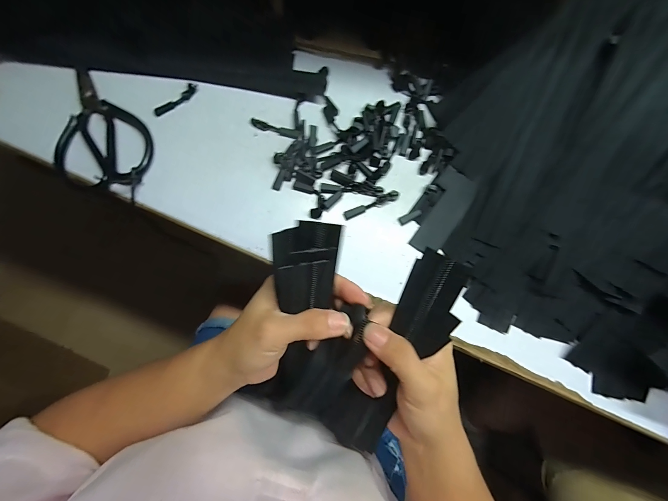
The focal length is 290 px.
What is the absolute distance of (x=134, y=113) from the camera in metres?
0.338

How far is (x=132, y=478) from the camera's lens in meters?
0.179

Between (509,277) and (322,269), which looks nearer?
(322,269)

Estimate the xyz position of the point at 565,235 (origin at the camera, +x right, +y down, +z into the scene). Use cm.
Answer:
(21.5, -1.4, 27.3)

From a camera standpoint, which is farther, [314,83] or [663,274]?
[314,83]

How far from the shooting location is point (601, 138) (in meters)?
0.256

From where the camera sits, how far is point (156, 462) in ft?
0.624

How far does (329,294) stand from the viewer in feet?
0.700

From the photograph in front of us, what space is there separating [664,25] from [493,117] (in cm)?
13.9

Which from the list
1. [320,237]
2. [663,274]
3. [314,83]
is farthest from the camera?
[314,83]

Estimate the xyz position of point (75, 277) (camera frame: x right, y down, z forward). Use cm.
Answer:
(-102.6, 10.6, 116.4)

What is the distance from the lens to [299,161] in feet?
1.072

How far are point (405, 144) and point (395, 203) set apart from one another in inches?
2.82

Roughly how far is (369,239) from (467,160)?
133 millimetres

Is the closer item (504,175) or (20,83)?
(504,175)

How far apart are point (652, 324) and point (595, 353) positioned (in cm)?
5.1

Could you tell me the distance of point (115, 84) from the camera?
1.133ft

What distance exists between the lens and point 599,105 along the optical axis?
0.259m

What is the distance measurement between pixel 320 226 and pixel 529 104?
26.0cm

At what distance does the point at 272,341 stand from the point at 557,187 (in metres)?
0.285

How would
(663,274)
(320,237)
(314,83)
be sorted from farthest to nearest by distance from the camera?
(314,83)
(663,274)
(320,237)

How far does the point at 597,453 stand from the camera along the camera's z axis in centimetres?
46.4

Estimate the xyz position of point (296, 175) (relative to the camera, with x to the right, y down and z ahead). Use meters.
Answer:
(-0.041, -0.084, 0.327)
